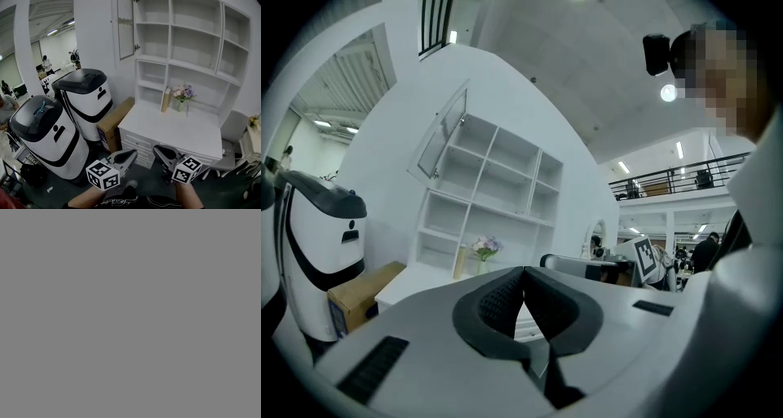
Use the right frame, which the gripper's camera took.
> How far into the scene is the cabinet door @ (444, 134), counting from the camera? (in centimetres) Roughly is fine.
61 centimetres
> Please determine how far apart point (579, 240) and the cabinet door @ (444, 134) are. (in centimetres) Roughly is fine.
179 centimetres
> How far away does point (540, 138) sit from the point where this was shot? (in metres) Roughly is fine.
1.40 metres
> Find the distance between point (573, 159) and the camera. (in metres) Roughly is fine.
1.62 metres
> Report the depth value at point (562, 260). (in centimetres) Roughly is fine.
16 centimetres
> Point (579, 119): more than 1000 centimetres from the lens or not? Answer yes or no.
No
